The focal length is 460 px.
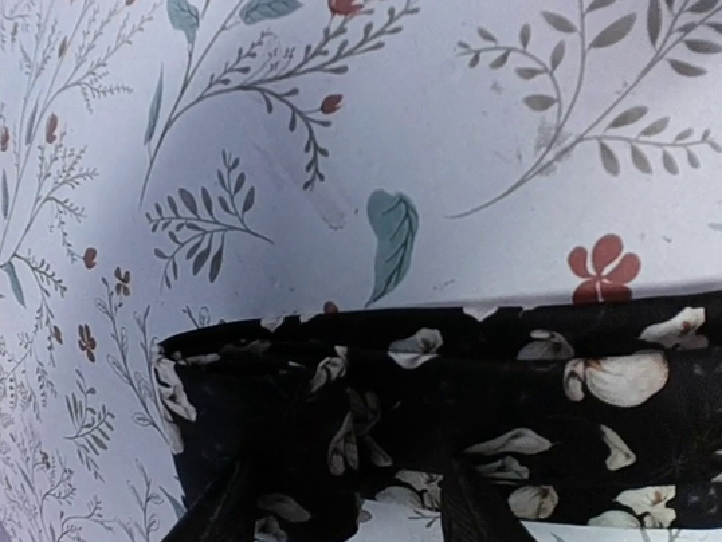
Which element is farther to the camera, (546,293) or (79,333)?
(79,333)

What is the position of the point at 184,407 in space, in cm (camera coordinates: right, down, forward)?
(-3.9, 3.1, 9.3)

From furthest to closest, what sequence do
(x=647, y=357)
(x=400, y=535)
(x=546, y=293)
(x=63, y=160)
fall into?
(x=63, y=160), (x=400, y=535), (x=546, y=293), (x=647, y=357)

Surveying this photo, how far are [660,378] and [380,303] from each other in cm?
6.6

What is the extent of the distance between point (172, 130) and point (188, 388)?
90 mm

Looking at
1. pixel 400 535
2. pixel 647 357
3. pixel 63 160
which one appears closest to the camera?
pixel 647 357

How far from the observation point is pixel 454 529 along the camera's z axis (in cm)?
8.3

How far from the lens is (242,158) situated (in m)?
0.13

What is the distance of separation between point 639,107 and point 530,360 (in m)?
0.06

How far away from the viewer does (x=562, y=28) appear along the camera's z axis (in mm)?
84

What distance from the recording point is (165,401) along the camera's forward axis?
98 mm

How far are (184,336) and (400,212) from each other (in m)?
0.07

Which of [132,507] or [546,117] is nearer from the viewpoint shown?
[546,117]

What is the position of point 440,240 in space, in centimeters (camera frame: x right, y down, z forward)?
(1.8, -0.7, 10.3)

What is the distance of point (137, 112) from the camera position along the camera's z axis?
147 mm

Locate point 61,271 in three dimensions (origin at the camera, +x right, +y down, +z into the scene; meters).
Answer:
(-0.141, 0.002, 0.184)

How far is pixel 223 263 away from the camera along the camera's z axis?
0.438 feet

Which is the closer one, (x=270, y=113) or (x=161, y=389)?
(x=161, y=389)

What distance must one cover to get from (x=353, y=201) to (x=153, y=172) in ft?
0.26

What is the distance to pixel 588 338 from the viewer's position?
0.09 metres

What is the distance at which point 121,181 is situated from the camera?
0.15 m

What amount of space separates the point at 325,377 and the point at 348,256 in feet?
0.11

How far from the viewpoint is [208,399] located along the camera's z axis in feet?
0.29
